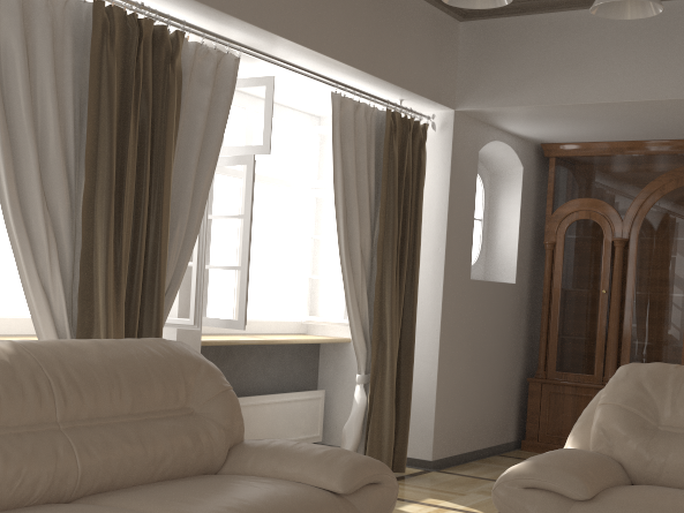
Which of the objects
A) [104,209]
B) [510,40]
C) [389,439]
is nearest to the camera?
[104,209]

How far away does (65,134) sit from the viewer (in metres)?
4.01

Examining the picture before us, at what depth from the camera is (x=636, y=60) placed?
601 cm

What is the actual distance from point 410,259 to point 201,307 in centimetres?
178

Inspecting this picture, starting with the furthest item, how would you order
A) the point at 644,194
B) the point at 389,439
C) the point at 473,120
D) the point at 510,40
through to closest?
the point at 644,194 → the point at 473,120 → the point at 510,40 → the point at 389,439

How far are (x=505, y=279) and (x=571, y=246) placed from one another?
21.1 inches

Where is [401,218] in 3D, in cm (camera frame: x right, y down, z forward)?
(37, -23, 634)

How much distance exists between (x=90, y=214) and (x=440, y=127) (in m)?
3.12

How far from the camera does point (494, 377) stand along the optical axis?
7322 millimetres

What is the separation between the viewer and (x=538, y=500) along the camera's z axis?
3509 mm

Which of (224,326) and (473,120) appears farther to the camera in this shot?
(473,120)

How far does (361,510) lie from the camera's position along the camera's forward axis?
3.33 meters

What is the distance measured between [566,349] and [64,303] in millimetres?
4562

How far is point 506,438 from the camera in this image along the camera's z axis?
7.58 m

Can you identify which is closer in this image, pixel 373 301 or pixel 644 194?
pixel 373 301

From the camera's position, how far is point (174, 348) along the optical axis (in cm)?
364

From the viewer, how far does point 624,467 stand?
3.90 meters

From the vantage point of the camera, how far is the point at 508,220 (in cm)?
765

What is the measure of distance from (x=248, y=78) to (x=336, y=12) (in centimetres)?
59

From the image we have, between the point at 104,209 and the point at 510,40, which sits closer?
the point at 104,209

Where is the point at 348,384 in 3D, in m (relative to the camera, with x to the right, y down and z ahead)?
(0.05, 0.86, 6.87)

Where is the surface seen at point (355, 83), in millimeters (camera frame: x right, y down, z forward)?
(77, -983, 5931)

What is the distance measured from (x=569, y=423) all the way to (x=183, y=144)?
13.5ft
